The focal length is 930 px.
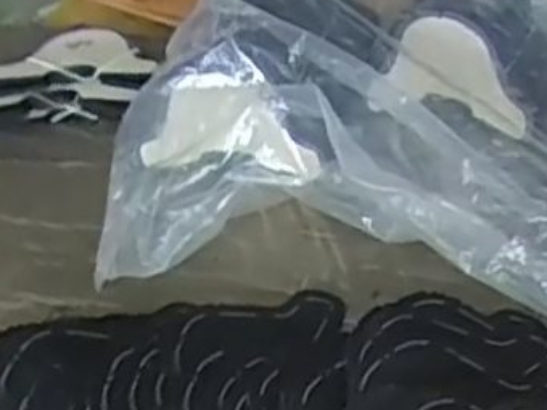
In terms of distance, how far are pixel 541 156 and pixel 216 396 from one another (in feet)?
0.78

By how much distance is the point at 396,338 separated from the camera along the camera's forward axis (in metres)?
0.49

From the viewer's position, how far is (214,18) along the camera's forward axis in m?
0.63

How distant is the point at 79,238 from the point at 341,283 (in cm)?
18.1

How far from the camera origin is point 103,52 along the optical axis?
78.1 centimetres

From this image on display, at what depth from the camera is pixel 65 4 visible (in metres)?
0.89

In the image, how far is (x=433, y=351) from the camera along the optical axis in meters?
0.48

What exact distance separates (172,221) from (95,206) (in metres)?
0.09

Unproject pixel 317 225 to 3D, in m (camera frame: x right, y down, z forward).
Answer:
(0.030, 0.014, 0.622)

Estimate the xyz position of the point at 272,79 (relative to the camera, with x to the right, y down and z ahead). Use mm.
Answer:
(0, -78, 592)

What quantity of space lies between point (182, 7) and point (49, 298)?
35.3 cm

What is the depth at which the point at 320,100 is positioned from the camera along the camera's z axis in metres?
0.56

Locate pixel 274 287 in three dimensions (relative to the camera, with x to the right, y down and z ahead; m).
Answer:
(0.001, 0.051, 0.579)

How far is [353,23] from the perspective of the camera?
25.37 inches

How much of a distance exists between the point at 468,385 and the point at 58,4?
1.954ft

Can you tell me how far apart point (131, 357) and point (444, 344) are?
0.17 meters

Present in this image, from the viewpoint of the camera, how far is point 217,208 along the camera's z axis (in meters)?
0.59

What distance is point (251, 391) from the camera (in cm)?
48.4
